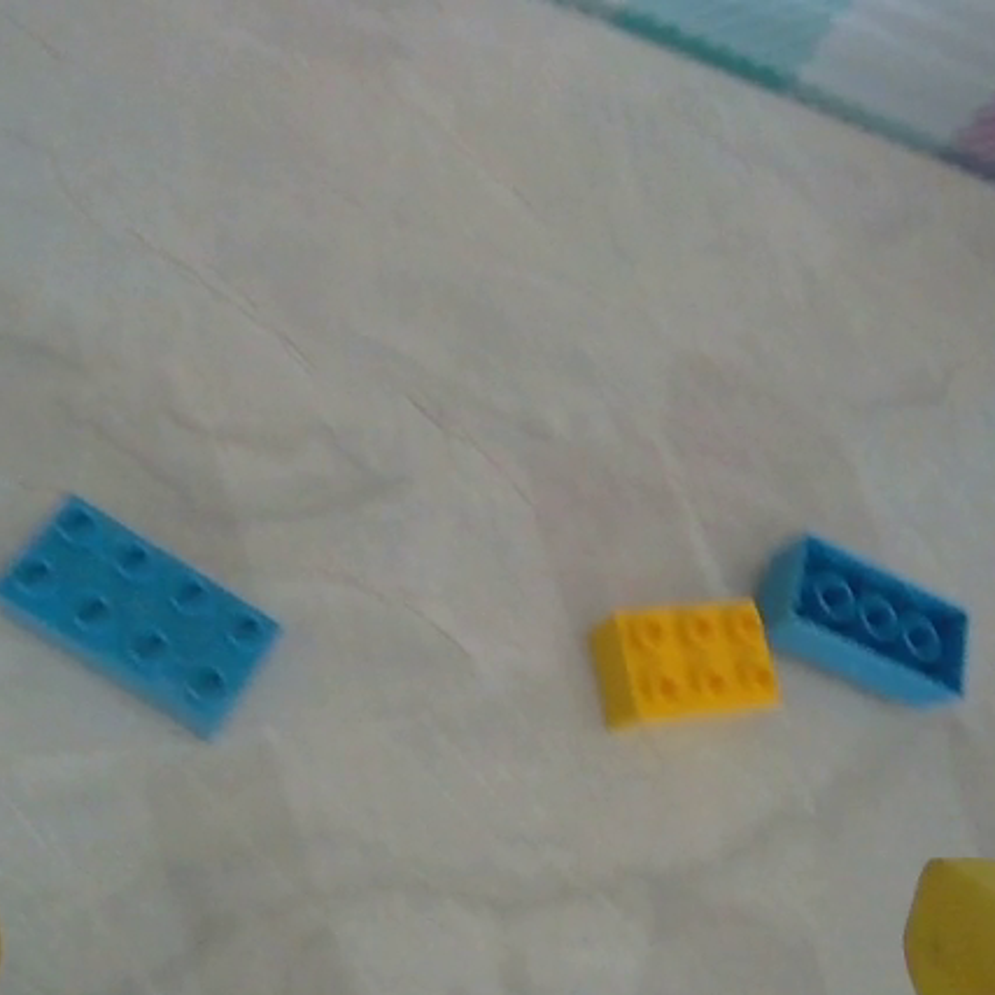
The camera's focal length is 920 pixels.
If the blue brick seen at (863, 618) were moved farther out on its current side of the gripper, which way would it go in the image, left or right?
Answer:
right
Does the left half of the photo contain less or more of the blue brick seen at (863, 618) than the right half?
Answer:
less
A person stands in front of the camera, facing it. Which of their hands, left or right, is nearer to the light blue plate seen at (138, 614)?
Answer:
right
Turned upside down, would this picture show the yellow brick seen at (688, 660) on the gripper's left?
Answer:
yes
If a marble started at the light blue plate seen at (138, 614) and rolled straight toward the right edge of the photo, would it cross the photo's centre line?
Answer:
yes
